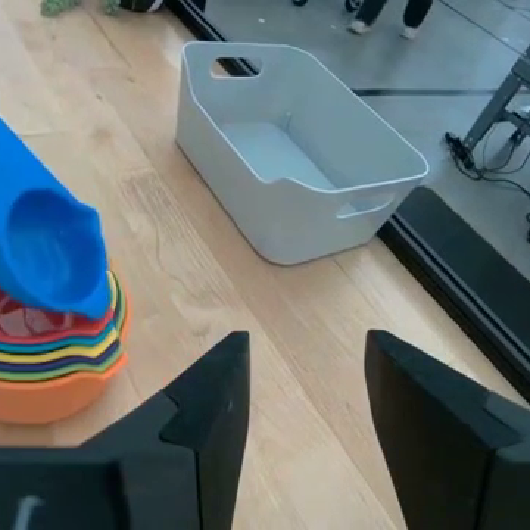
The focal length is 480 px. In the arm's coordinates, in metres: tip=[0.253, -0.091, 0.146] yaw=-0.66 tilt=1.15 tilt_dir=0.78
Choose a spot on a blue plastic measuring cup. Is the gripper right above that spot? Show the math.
Blue plastic measuring cup: at (50, 252)
Spot straight below the gripper: below the image
Gap right in the image: about -0.081 m
Gap up in the image: about 0.080 m
Image right, in the arm's axes = (cos(yaw), sin(yaw)) = (cos(-0.66), sin(-0.66)) = (0.790, -0.613)
Image up, in the arm's axes = (-sin(yaw), cos(yaw)) = (0.613, 0.790)
Move = gap right * image right + gap up * image up = -0.081 * (0.790, -0.613) + 0.080 * (0.613, 0.790) = (-0.015, 0.113) m
Goal = tip + move = (0.253, -0.091) + (-0.015, 0.113) = (0.238, 0.022) m
Length of the move = sqrt((-0.015)^2 + 0.113^2) = 0.114 m
Lined up (within 0.02 m)? 0.114 >= 0.02, so no
